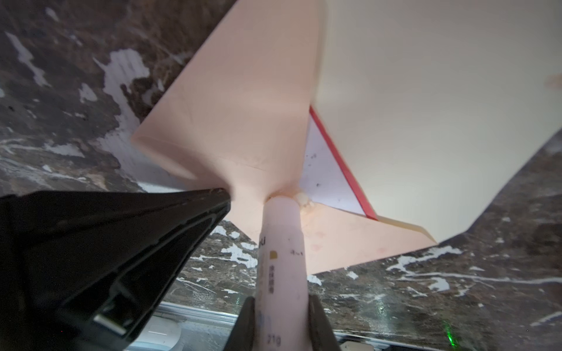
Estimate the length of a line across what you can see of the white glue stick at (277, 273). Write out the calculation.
Real size ≈ 2.3 cm
Endpoints: (257, 273), (306, 273)
Apparent size = 306 - 257 = 49 px
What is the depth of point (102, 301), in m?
0.067
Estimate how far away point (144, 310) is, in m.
0.094
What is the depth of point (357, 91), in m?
0.078
